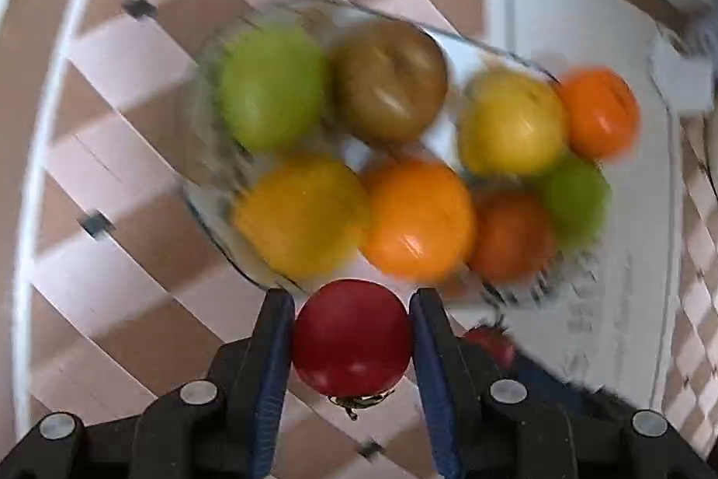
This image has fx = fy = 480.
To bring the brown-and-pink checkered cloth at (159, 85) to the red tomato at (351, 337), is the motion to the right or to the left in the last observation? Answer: right
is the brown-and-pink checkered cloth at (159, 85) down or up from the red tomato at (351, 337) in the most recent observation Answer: up
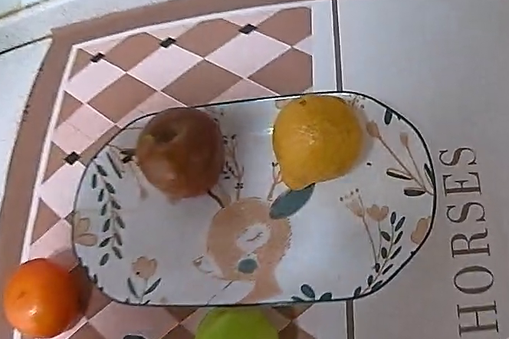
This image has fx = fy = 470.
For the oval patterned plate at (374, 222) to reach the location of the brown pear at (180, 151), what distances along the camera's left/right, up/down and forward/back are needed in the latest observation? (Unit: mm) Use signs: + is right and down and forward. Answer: -135, -49, -22
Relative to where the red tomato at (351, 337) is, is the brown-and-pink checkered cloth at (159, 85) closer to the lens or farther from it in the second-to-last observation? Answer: farther
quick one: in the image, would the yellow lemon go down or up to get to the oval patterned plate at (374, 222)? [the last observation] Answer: down
